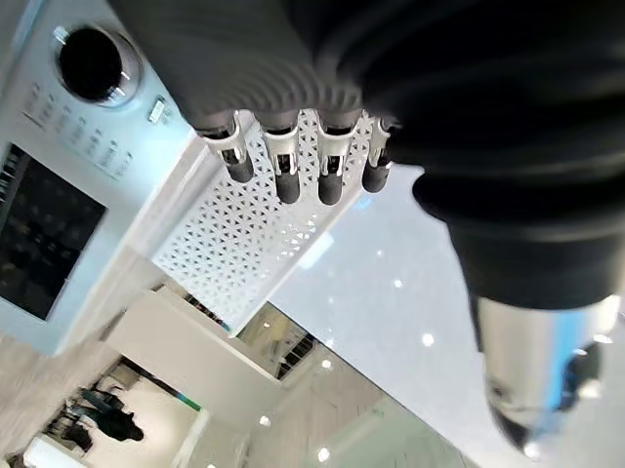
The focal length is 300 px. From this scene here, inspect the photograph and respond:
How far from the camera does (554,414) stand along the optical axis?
127mm

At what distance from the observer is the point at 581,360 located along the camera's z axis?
0.105 meters

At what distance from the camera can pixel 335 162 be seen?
166mm

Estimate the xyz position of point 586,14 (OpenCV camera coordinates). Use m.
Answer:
(0.031, -0.028, 0.035)

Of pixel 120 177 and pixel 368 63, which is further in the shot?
pixel 120 177

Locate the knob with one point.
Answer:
(90, 59)

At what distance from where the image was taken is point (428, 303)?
2.601 feet

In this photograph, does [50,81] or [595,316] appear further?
[50,81]

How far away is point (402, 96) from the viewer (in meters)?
0.054

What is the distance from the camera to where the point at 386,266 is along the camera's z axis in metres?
0.791

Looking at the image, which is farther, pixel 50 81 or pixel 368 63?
pixel 50 81

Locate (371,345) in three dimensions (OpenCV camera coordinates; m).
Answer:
(0.147, 0.266, 0.857)

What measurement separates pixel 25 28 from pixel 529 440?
1.444ft

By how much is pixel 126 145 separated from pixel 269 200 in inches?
9.55

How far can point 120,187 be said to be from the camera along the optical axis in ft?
0.953

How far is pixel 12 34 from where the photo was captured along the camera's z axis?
0.782ft

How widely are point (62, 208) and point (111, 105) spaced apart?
0.406 feet

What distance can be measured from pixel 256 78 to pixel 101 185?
287 mm
